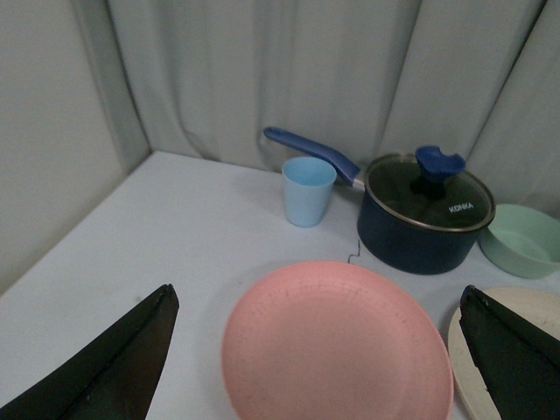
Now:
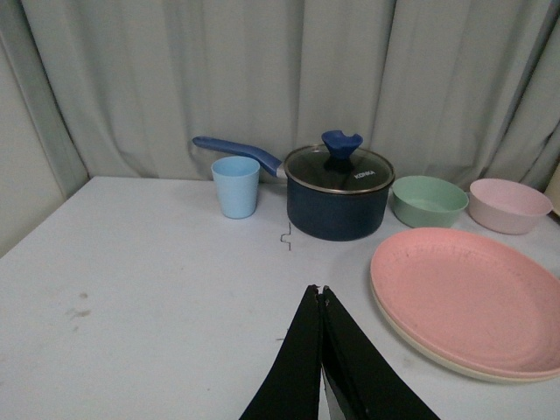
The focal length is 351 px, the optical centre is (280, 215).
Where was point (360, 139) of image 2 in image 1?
[462, 163]
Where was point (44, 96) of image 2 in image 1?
[113, 68]
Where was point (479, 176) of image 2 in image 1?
out of view
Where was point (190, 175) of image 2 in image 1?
[254, 163]
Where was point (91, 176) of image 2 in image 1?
[152, 150]
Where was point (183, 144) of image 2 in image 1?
[252, 133]
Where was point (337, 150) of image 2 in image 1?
[431, 174]
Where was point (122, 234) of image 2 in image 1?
[180, 228]
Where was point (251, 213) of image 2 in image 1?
[318, 221]
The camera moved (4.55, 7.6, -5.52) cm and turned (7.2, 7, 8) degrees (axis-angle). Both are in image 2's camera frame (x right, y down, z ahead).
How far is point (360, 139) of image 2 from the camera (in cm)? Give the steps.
In image 1: (462, 163)
Lens distortion: small
Corrected for the turn = (462, 163) rotated by (-7.2, -7, -8) degrees = (403, 189)
Disparity in y = 189 − 139 = 50 px
Pixels from centre = 189 − 215 = -26 px
Depth = (focal length × move down − pixels from centre × move ahead) ÷ disparity = (351 × 7.6 − (-26) × (-5.52)) ÷ 50 = (2667.6 − 143.52) ÷ 50 = 2524.08 ÷ 50 = 50.5 cm
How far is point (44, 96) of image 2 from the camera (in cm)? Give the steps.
In image 1: (113, 68)
Lens distortion: small
Corrected for the turn = (113, 68) rotated by (-7.2, -7, -8) degrees = (48, 137)
Disparity in y = 137 − 96 = 41 px
Pixels from centre = 137 − 215 = -78 px
Depth = (focal length × move down − pixels from centre × move ahead) ÷ disparity = (351 × 7.6 − (-78) × (-5.52)) ÷ 41 = (2667.6 − 430.56) ÷ 41 = 2237.04 ÷ 41 = 54.6 cm
